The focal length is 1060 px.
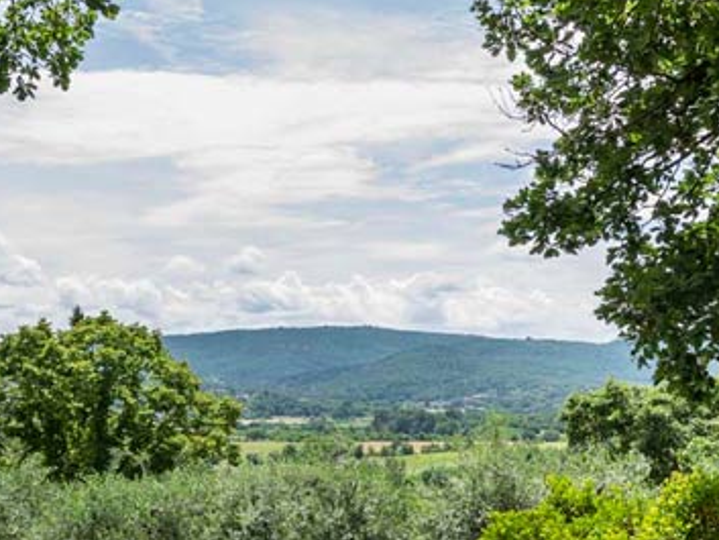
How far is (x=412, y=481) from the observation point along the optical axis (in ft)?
82.6

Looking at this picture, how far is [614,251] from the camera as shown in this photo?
27.5ft

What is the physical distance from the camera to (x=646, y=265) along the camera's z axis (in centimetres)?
800

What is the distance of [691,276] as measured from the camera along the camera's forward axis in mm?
7486

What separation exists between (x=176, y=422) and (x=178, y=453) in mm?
1777

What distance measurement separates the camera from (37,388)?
1498 inches

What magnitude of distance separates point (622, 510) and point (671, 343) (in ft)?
19.7

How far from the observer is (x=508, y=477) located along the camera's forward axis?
22526 millimetres

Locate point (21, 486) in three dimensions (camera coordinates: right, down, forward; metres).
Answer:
(-7.97, 5.09, 24.16)

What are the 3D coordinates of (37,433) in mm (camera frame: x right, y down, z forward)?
(-11872, 6026, 37970)

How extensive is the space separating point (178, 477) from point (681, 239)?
18.1 metres

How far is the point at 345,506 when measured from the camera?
21.7 meters

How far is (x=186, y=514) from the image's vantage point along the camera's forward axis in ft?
74.0

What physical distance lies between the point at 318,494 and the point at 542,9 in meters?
15.0

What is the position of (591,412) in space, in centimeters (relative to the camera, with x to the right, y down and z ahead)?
(829, 524, 3891)

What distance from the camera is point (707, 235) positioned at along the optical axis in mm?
8068
